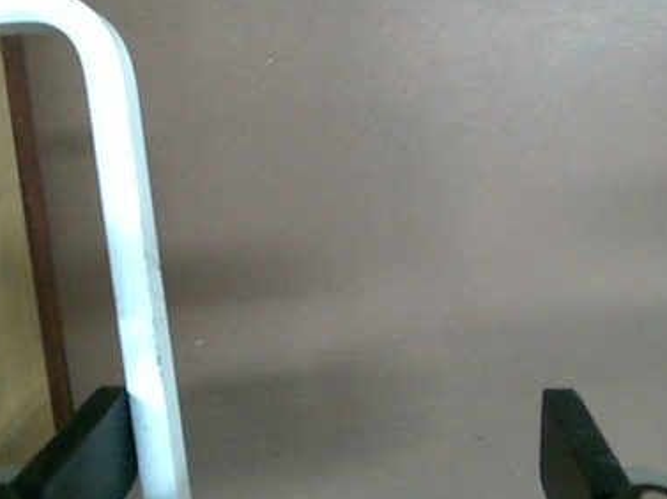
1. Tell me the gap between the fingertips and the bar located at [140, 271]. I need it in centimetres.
roughly 6.3 centimetres
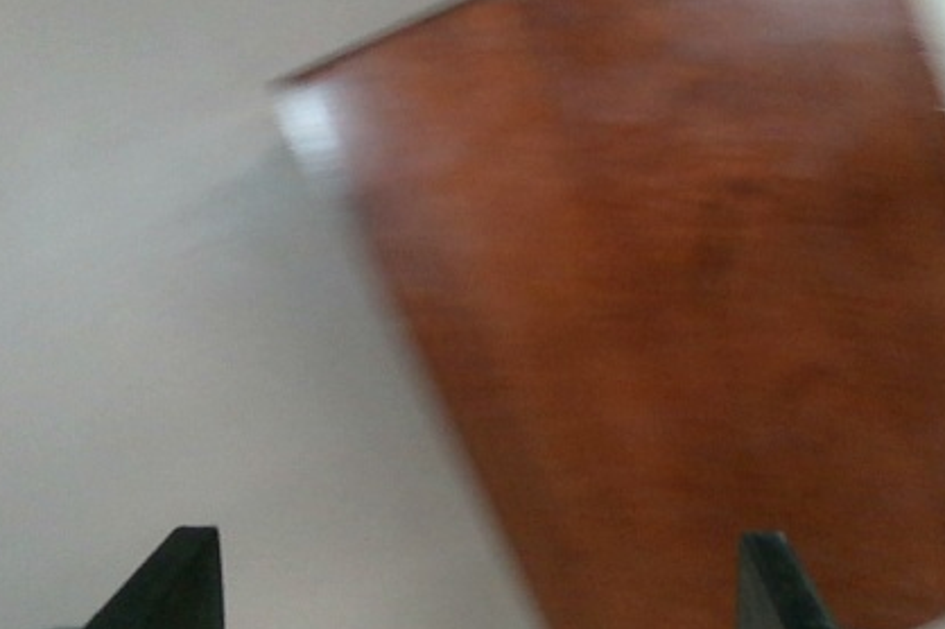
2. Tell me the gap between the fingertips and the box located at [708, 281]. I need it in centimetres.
roughly 23.2 centimetres
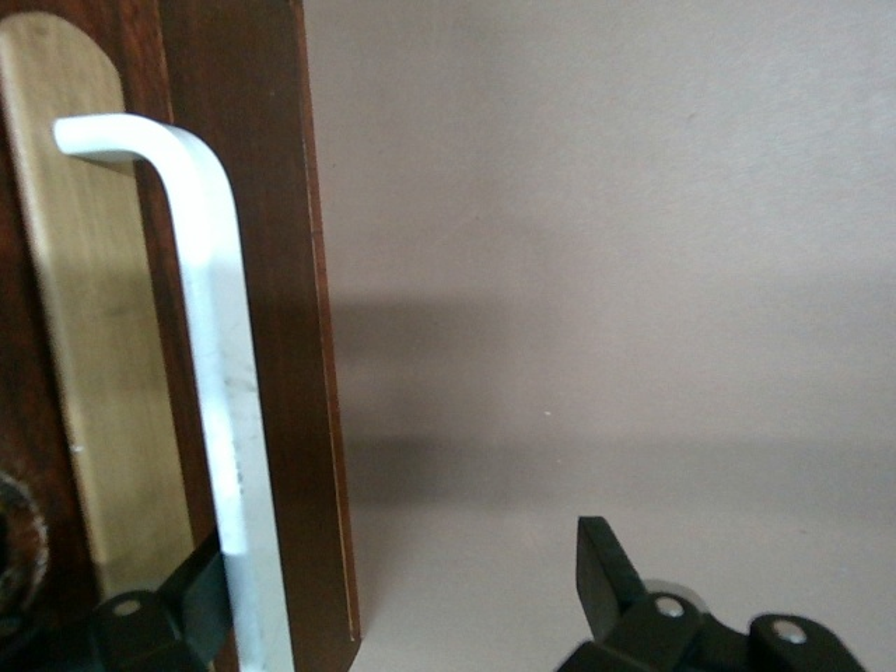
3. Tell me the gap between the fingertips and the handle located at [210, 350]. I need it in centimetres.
roughly 8.9 centimetres
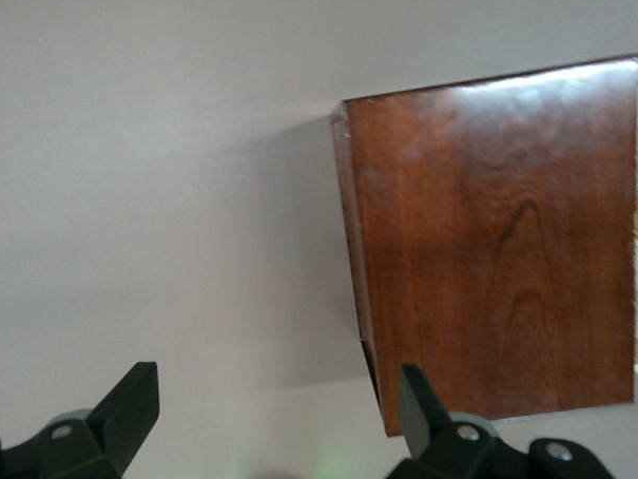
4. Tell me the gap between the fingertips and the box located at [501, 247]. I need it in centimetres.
roughly 29.7 centimetres
